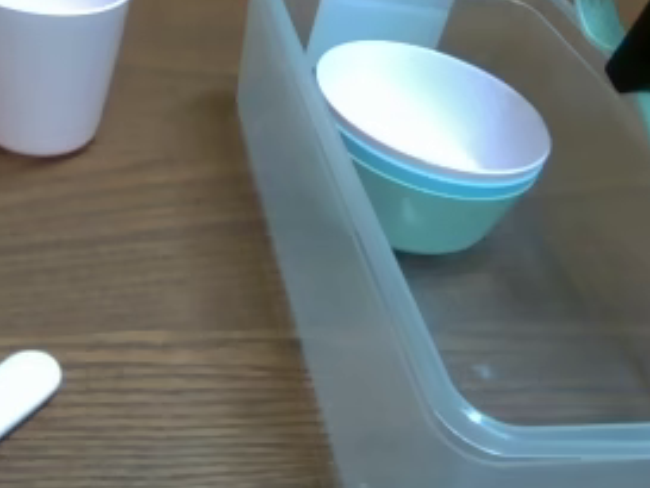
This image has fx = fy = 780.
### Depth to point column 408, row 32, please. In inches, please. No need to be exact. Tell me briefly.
18 inches or so.

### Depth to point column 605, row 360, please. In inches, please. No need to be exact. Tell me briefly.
14 inches or so.

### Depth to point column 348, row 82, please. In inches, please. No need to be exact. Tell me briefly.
14 inches or so.

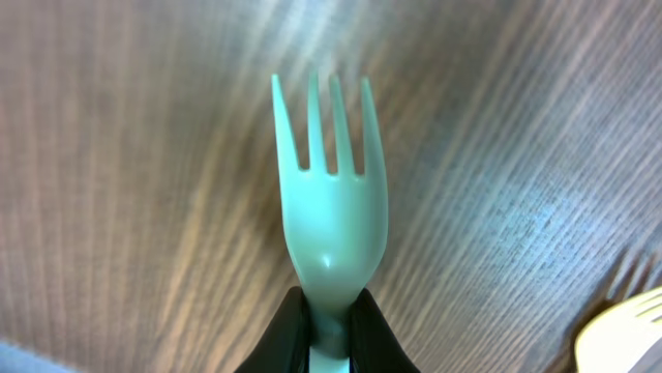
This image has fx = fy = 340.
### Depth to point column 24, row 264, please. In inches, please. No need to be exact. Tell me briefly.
7 inches or so.

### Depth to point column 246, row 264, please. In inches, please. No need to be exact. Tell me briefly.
6 inches or so.

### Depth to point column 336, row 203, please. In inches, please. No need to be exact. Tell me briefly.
3 inches or so.

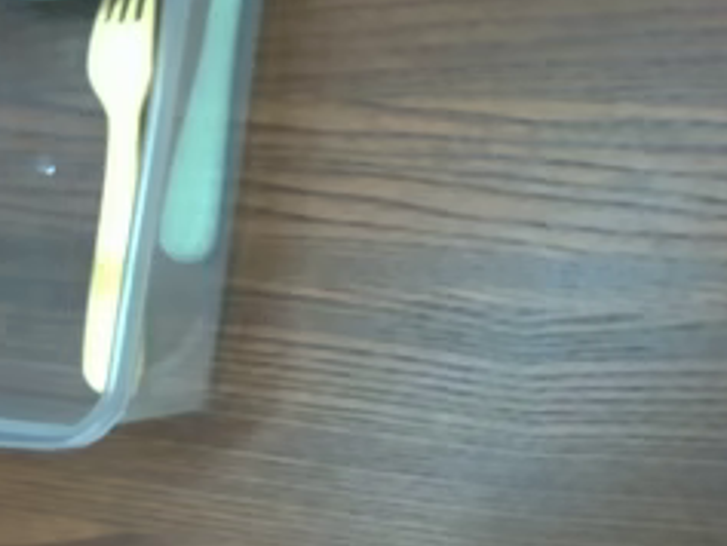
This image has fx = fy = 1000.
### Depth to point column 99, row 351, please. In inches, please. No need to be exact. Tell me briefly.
14 inches or so.

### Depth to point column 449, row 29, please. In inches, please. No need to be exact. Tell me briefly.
14 inches or so.

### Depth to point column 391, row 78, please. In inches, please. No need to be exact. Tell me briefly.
14 inches or so.

